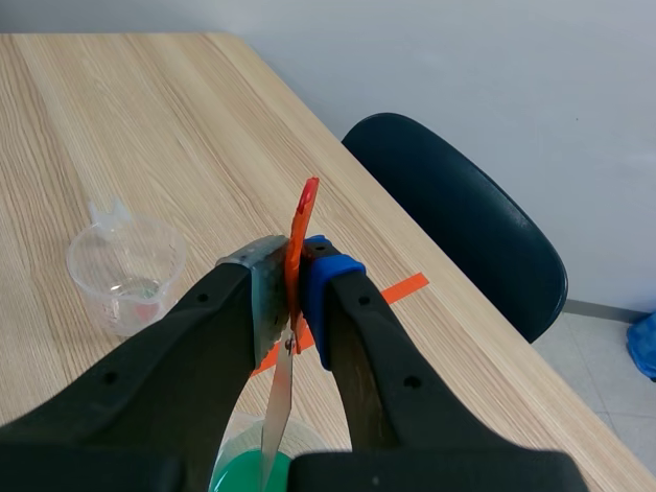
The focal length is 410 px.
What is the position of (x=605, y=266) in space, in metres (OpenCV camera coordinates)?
(0.991, 0.075, 1.431)

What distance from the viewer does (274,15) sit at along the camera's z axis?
811 millimetres

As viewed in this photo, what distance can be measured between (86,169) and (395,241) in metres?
0.416

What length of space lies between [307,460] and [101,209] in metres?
0.514

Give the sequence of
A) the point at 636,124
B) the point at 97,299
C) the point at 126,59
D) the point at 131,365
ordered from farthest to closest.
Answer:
the point at 636,124 > the point at 126,59 > the point at 97,299 > the point at 131,365

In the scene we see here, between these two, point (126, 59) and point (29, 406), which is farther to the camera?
point (126, 59)

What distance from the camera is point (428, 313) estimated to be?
1.695 ft

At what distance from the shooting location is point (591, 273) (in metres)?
1.457

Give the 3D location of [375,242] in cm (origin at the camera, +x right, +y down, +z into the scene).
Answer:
(6.6, -0.4, 57.1)

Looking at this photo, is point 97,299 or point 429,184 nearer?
point 97,299

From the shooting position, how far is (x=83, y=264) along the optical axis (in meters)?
0.356

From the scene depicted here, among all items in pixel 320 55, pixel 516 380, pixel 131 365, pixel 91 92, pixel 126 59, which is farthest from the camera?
pixel 320 55

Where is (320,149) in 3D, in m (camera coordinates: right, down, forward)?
(-0.013, -0.158, 0.674)

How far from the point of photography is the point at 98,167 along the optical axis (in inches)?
20.48

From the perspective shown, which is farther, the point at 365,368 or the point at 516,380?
the point at 516,380

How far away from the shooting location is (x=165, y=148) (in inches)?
22.67

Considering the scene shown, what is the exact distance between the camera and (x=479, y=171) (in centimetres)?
62.7

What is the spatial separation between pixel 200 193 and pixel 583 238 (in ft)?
4.183

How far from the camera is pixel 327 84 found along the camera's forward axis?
3.016ft

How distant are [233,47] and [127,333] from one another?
0.640 metres

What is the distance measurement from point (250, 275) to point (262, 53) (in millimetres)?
882

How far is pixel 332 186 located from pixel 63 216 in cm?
35.2

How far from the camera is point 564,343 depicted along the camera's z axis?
156.4cm
